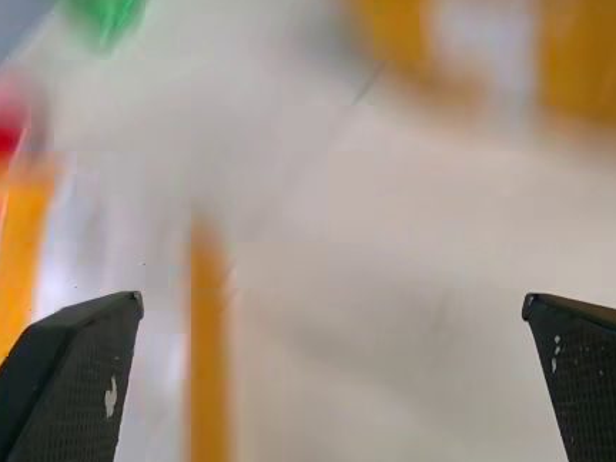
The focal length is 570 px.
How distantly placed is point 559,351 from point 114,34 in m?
0.468

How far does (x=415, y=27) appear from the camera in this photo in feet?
0.791

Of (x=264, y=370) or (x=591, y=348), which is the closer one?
(x=591, y=348)

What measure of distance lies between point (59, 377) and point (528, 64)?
20.9 cm

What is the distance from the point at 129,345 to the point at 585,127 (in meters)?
0.212

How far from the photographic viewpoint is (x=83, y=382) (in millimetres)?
72

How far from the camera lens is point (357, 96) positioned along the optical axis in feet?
1.019

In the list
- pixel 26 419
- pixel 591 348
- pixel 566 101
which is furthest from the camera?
pixel 566 101

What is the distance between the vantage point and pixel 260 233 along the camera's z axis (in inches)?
11.31

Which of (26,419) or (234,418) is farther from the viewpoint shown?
(234,418)

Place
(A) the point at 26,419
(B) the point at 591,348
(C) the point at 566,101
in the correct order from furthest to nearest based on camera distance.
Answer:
(C) the point at 566,101, (B) the point at 591,348, (A) the point at 26,419

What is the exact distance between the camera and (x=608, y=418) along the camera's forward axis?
7.7 cm

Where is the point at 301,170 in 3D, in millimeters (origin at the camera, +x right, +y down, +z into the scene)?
(-4, -32, 299)

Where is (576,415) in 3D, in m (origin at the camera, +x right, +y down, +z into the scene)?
(0.041, 0.028, 0.086)

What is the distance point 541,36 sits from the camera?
20.8cm

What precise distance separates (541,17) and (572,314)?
0.485 feet

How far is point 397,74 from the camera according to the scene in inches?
10.85

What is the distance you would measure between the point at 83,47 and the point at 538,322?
483 millimetres

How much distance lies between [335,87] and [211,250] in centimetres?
11.5

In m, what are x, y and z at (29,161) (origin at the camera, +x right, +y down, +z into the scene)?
(-0.210, -0.052, 0.417)

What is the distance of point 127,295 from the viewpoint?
9.5cm

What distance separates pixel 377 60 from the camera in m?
0.318
